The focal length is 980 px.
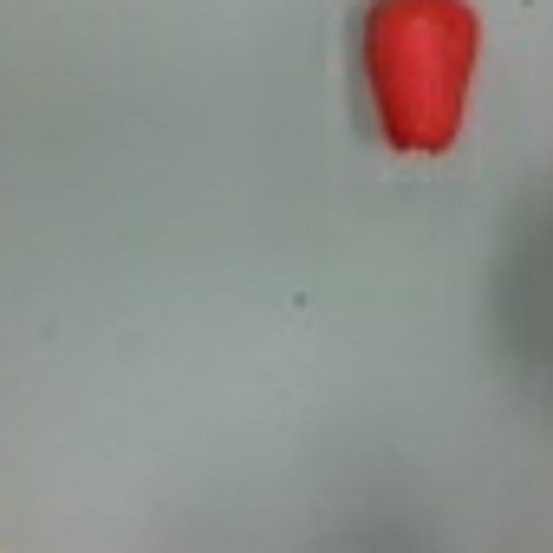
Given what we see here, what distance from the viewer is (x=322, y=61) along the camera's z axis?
30.8 centimetres

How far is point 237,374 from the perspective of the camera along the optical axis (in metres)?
0.352

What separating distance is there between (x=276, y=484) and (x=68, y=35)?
0.175 meters

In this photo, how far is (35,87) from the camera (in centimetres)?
31.7

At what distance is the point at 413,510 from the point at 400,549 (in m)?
0.019

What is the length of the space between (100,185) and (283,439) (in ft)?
0.370

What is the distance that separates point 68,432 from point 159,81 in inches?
5.30

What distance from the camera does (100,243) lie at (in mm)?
336

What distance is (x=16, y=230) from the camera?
0.336 m

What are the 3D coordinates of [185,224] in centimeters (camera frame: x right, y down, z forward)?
(-3.0, -1.7, 33.1)

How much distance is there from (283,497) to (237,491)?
0.057ft

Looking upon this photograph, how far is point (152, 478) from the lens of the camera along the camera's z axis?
0.370 meters

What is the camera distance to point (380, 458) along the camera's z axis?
14.24 inches

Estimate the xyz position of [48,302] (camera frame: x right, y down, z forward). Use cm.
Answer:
(-7.8, 0.9, 34.5)

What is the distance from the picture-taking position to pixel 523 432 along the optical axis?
354 millimetres

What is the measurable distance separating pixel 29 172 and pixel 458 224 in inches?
5.58

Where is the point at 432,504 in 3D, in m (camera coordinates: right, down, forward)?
(0.059, 0.086, 0.368)

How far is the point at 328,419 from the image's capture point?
1.170 ft

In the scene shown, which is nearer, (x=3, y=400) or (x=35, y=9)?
(x=35, y=9)
